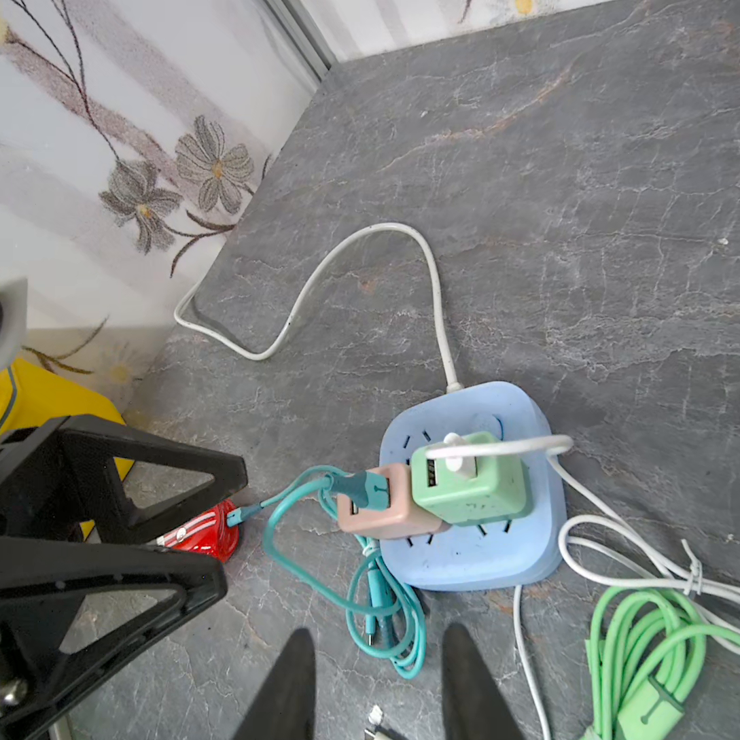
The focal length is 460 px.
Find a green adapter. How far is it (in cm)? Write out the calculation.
Pixel: (480, 494)
Opposite edges: (412, 484), (526, 484)
Size in pixels = 526 - 412 = 114 px
Real size ≈ 5.0 cm
Distance = focal length × real size / size in pixels = 460 × 5.0 / 114 = 20.2 cm
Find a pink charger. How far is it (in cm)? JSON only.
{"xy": [398, 522], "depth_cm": 20.6}
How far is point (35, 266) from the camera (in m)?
0.525
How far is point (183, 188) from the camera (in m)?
0.603
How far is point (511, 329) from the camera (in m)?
0.299
